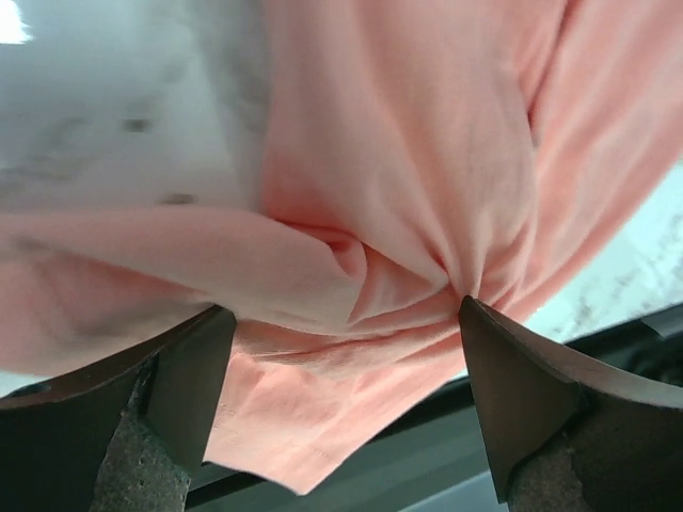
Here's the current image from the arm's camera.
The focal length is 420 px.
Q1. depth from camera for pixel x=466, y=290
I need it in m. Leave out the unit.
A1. 0.156

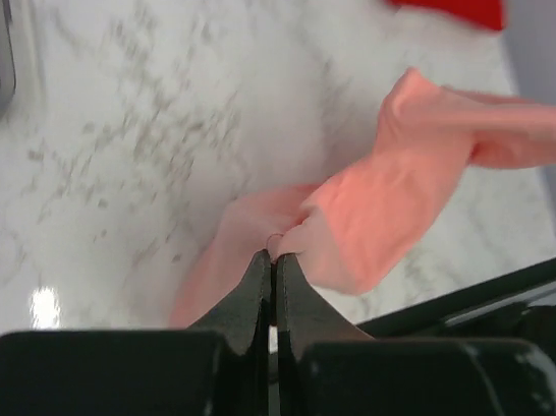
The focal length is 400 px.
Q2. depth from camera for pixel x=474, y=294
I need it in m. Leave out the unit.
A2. 0.635

